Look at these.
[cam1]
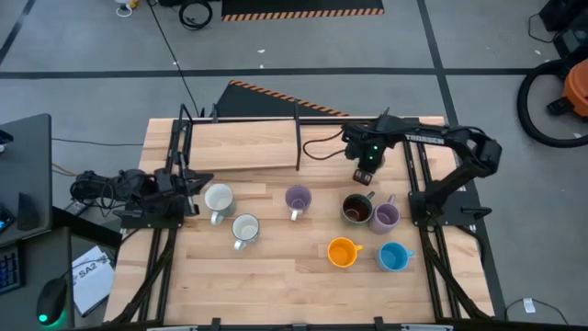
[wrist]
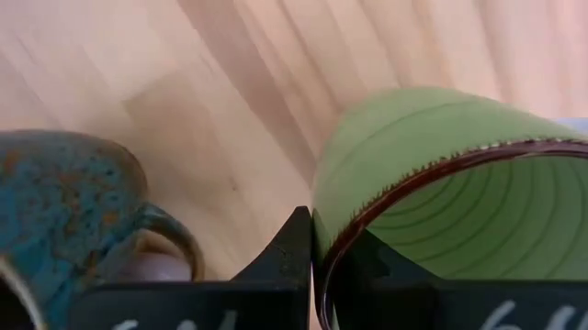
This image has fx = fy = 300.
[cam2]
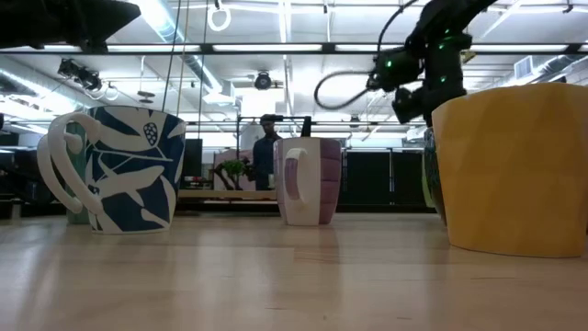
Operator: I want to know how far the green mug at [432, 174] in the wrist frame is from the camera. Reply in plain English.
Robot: 2.6 in from the camera.
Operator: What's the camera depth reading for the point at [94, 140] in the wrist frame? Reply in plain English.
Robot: That's 6.7 in.
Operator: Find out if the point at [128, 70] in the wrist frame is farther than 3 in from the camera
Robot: Yes.
